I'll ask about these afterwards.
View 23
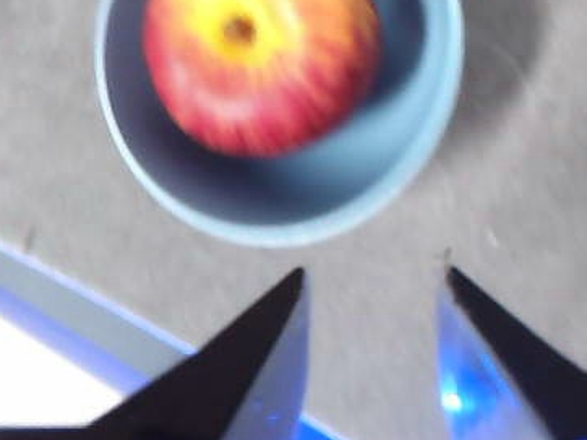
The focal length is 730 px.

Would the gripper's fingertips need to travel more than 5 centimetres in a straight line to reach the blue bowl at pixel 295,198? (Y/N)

Y

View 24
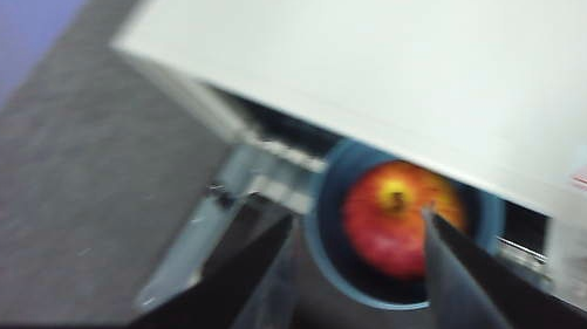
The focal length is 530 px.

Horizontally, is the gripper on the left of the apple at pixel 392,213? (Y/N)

Y

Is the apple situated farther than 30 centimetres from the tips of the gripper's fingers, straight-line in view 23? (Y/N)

N

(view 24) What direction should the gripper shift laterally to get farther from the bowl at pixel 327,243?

right

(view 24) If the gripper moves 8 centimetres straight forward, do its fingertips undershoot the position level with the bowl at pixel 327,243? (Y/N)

Y

